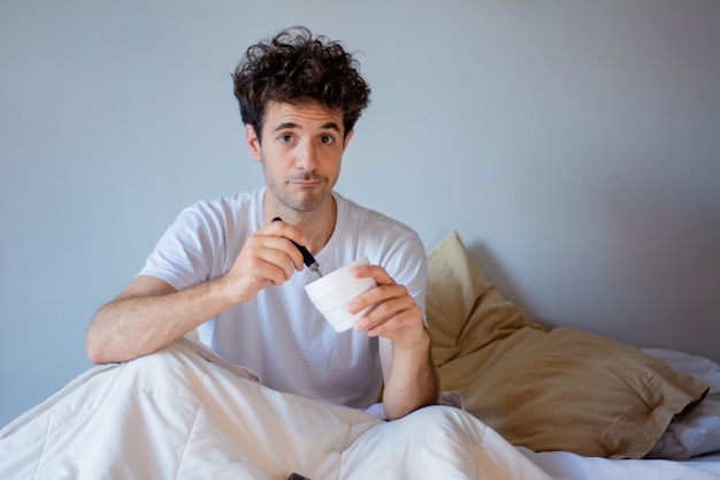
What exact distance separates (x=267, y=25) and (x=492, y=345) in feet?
3.47

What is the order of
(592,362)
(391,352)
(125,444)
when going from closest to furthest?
1. (125,444)
2. (391,352)
3. (592,362)

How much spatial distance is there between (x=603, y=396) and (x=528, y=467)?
1.85ft

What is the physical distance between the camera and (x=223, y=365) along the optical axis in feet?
4.59

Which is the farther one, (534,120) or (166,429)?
(534,120)

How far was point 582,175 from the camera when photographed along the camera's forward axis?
2.12 metres

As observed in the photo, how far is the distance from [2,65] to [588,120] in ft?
5.22

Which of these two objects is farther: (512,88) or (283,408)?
(512,88)

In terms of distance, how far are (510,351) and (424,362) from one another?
585 mm

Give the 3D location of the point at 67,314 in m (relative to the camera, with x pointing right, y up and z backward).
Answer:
(-0.84, -0.21, -2.20)

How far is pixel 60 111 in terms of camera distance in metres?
2.10

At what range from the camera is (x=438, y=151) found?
2.14m

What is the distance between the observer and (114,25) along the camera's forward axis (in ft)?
6.82

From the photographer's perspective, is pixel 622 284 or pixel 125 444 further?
pixel 622 284

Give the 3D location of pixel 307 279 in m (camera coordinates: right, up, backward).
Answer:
(-0.11, -0.08, -1.58)

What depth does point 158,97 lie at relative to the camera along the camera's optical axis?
83.5 inches

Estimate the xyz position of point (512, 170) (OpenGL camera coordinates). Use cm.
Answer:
(42, 19, -213)

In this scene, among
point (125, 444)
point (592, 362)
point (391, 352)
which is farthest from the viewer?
point (592, 362)

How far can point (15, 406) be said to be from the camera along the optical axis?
2.22 m

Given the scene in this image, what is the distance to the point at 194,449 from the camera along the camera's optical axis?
46.4 inches

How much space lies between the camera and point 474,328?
2.07m

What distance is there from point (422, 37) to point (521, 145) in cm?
40

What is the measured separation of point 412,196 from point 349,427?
937 millimetres
